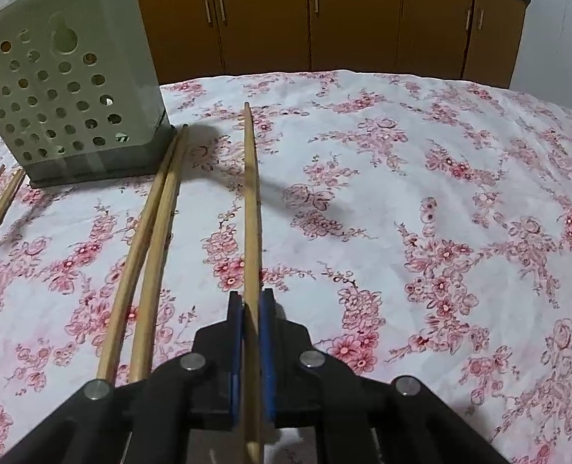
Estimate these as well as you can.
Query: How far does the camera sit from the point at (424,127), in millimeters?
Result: 230 millimeters
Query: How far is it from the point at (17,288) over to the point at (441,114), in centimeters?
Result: 35.5 centimeters
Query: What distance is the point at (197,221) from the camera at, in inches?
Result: 6.5 inches
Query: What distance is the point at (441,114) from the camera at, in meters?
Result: 0.246 meters
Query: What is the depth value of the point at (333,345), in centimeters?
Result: 12.2 centimeters
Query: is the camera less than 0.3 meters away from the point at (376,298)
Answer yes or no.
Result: Yes
